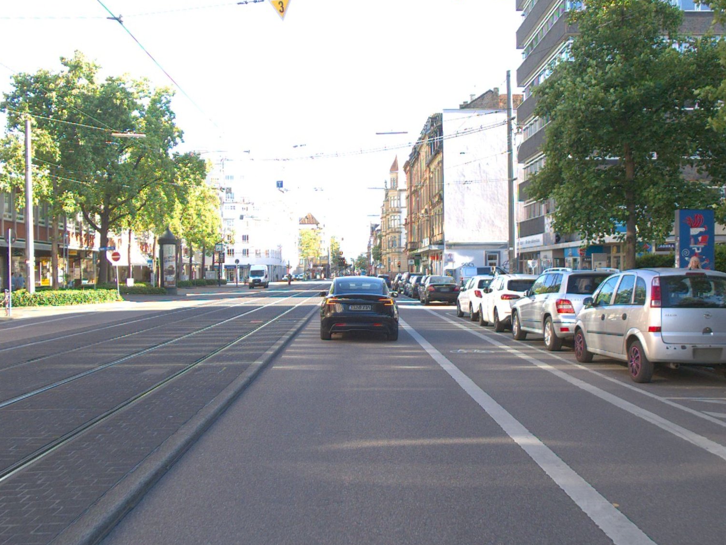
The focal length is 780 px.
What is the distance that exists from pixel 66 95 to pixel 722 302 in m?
47.5

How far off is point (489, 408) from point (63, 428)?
15.4 feet

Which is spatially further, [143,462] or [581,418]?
[581,418]

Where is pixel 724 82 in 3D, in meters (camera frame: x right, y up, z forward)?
(8.11, 4.07, 17.30)

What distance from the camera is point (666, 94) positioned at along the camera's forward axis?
2629 centimetres

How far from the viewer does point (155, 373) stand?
39.4 feet

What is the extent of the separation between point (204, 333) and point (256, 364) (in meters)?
6.92

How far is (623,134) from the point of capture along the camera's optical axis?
2628 cm

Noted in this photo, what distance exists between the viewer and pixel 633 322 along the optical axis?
11.7 metres

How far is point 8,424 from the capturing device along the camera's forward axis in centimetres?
817

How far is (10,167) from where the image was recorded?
47465mm

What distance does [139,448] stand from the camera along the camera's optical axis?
6923 mm

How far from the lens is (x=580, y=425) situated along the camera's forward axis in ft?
26.8

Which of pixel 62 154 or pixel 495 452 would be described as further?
pixel 62 154

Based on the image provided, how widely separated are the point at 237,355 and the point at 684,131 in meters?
17.9

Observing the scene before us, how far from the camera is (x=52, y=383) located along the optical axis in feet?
37.0

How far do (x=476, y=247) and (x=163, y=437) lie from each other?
6508 cm

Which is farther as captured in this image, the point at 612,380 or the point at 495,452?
the point at 612,380

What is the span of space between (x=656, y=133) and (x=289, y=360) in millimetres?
16801

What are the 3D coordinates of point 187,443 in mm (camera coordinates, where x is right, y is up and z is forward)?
(-1600, -1481, 7067)

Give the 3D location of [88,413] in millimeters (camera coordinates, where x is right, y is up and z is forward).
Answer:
(-3125, -1532, 8874)

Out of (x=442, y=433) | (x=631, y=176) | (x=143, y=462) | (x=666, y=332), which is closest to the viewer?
(x=143, y=462)

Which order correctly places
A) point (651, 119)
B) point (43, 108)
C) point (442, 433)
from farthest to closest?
point (43, 108), point (651, 119), point (442, 433)
